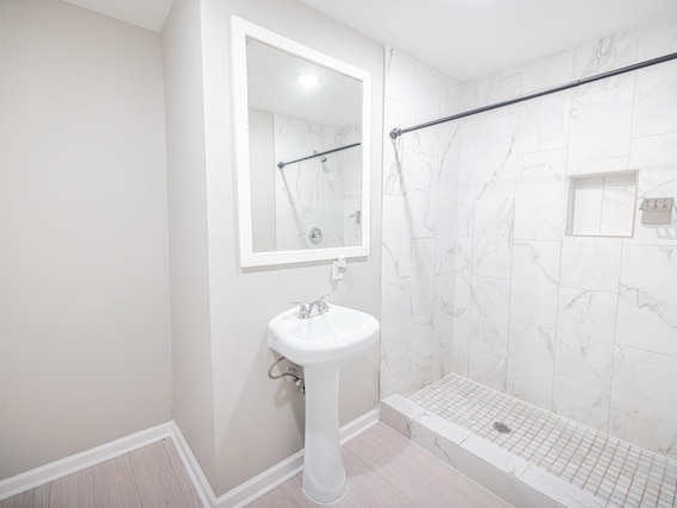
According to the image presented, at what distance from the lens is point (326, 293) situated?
5.89ft

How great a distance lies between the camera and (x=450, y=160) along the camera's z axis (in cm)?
247

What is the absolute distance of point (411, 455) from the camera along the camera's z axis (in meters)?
1.84

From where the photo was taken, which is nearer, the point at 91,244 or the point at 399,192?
the point at 91,244

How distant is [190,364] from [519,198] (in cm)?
236

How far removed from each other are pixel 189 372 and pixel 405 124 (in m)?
2.01

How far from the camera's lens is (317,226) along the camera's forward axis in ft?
5.77

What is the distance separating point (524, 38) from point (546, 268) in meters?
1.45

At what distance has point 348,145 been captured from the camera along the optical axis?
1848mm

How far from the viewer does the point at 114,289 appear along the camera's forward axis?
180 cm

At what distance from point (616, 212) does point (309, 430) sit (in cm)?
217

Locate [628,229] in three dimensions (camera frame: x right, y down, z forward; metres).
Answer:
(1.72, -0.15, 1.82)

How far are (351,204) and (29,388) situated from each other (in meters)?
1.93

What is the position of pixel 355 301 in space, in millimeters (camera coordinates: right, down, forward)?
(105, 295, 1932)

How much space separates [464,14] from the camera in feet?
5.50

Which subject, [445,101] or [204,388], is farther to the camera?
[445,101]

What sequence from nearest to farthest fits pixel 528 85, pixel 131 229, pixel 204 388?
pixel 204 388 < pixel 131 229 < pixel 528 85

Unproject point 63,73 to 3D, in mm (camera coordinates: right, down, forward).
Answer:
(-1383, -910, 1603)

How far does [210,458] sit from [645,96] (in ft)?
9.62

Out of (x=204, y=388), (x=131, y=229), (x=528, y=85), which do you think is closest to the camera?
(x=204, y=388)

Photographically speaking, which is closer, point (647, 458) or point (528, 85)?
point (647, 458)

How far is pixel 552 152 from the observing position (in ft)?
6.72

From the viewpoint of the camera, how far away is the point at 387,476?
1688mm
